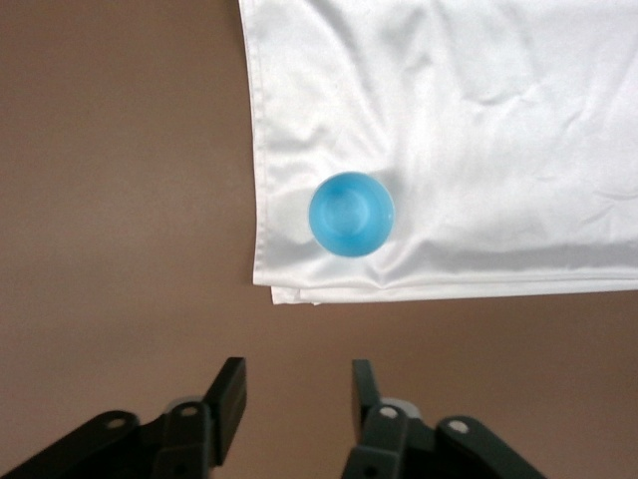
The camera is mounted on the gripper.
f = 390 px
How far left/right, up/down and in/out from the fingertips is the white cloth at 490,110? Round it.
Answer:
19 cm right, 18 cm up, 26 cm forward.
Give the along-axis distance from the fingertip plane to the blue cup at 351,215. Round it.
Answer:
23 cm.
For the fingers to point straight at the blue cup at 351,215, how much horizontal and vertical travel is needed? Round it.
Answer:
4 cm right, 7 cm up.
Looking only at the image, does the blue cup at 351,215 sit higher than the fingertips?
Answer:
Yes.
